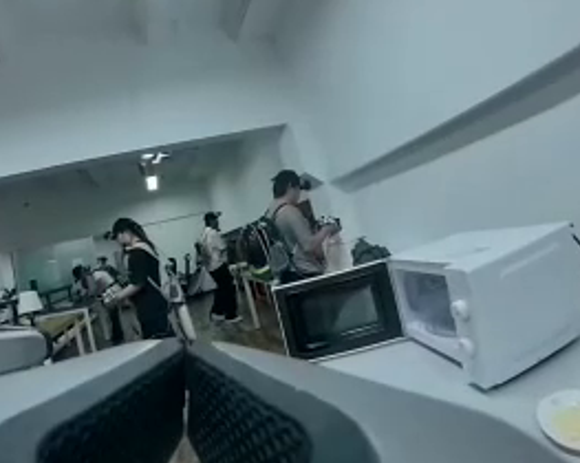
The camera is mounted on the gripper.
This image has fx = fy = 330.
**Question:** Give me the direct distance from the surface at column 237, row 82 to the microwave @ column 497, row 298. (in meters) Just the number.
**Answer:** 3.15

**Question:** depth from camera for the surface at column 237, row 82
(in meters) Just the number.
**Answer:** 3.17

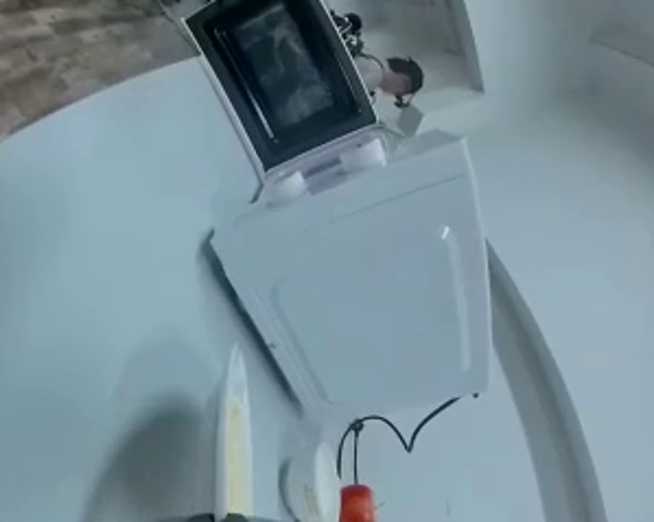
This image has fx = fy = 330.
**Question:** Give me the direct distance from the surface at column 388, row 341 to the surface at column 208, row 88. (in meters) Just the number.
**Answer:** 0.58

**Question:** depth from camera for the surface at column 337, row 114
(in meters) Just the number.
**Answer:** 0.68

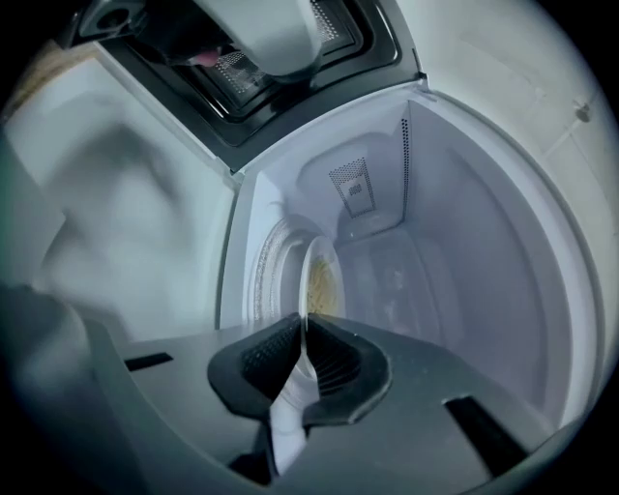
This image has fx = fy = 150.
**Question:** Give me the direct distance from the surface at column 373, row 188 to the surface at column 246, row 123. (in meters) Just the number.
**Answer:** 0.21

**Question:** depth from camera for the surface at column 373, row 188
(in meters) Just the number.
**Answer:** 0.23

